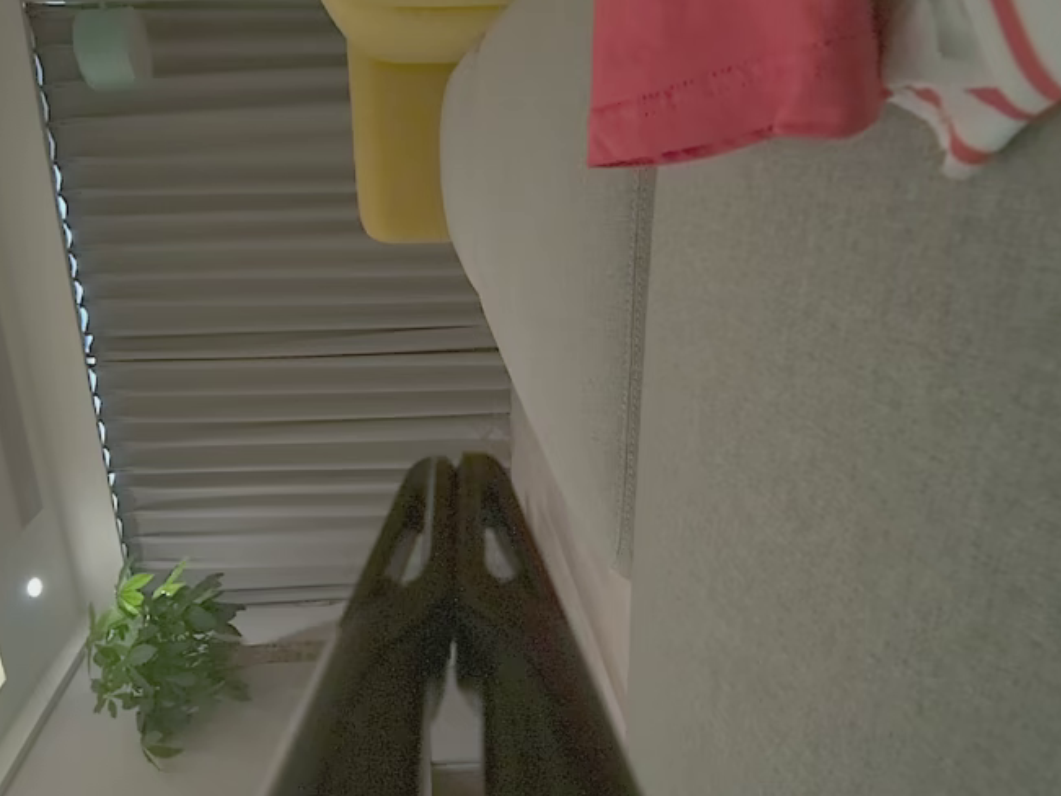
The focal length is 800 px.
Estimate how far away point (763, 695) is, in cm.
25.1
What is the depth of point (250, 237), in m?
3.638
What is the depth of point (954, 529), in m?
0.165
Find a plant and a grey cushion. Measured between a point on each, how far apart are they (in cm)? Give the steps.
Plant: pixel (160, 643), depth ~ 336.3 cm
Grey cushion: pixel (545, 216), depth ~ 72.4 cm
Gap across the image ~ 172.0 cm
Depth gap = 336.3 - 72.4 = 263.9 cm
Straight-line distance = sqrt(gap across the image**2 + depth gap**2) = sqrt(172.0**2 + 263.9**2) = 315.0 cm
